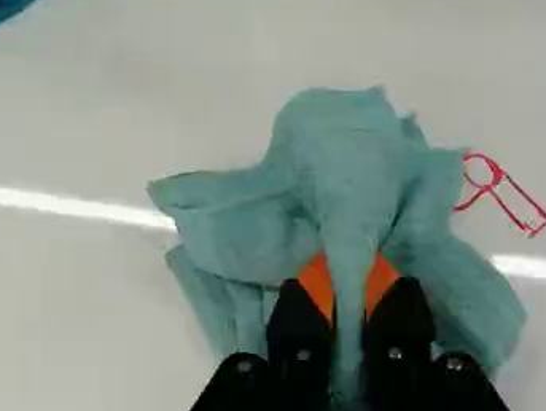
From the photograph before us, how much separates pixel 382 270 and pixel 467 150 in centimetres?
13.5

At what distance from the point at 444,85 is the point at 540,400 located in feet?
0.702

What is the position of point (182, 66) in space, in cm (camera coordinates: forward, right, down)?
(31.5, -6.9, -10.9)

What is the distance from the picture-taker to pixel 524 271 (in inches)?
7.72

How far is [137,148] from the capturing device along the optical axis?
282 mm

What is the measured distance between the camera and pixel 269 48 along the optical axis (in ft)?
1.023

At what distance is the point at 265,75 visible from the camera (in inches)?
11.73

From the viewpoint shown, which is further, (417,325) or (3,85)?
(3,85)

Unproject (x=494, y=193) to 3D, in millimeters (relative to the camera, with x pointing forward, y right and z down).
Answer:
(221, 141, -8)

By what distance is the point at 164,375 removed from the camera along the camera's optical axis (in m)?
0.207

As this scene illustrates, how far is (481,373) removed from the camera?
0.364 feet

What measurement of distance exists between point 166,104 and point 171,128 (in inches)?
0.94

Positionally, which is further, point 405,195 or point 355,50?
point 355,50

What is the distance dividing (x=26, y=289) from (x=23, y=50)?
8.40 inches

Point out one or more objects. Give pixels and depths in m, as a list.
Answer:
- red scribble (505, 195): 0.219 m
- green towel (355, 164): 0.194 m

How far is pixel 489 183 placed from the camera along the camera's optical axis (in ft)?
0.738

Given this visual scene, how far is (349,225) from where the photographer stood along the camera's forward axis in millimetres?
174
